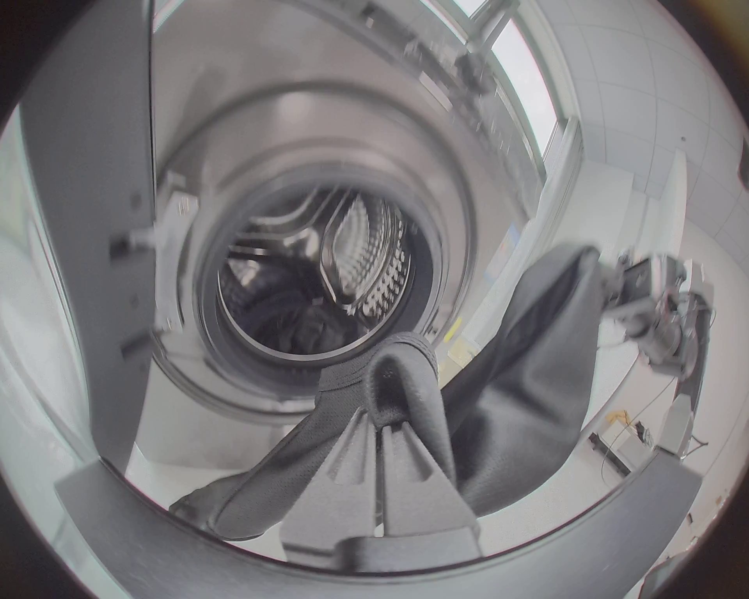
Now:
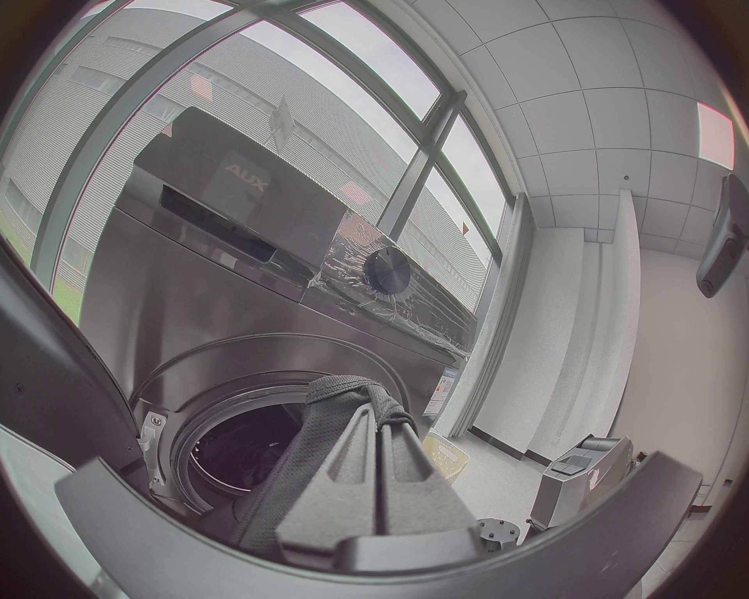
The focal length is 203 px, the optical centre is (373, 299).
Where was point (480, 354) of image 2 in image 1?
[511, 272]
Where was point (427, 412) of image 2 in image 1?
[489, 270]
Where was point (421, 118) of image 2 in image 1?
[469, 15]
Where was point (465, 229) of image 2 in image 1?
hidden
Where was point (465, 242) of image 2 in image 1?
hidden
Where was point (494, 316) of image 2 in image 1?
[530, 235]
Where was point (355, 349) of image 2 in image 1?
[441, 142]
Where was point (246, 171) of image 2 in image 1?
out of view
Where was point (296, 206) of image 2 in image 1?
out of view
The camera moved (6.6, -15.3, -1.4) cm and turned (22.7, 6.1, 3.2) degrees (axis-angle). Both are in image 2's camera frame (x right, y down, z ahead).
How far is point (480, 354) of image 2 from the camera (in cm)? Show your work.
Same point in image 1: (511, 272)
Lens distortion: too large to triangulate
Depth ≈ 168.9 cm
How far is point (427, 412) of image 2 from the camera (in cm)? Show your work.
Same point in image 1: (489, 270)
Lens distortion: too large to triangulate
Depth ≈ 36.8 cm
